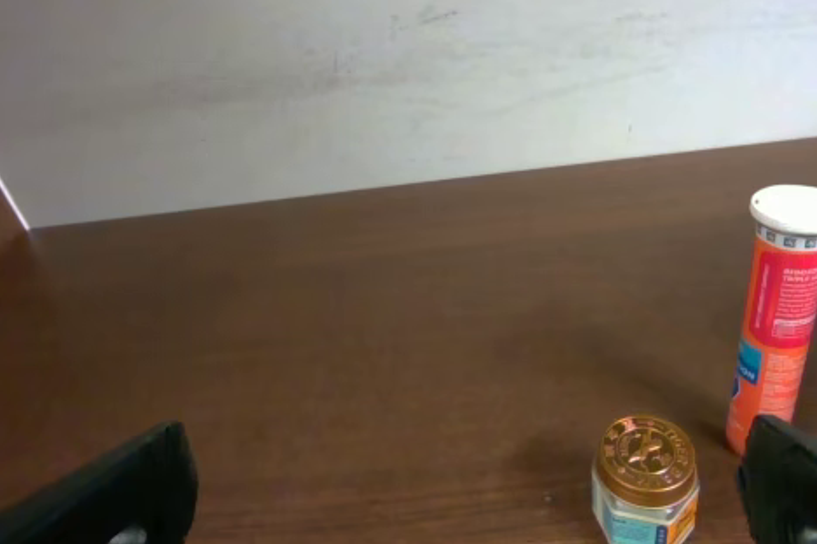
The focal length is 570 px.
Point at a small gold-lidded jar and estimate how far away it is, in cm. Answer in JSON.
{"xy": [646, 490], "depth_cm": 21.4}
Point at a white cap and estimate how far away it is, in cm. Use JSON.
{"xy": [800, 210], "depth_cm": 21.9}
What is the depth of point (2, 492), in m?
0.322
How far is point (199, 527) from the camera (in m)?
0.285
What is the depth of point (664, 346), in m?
0.358
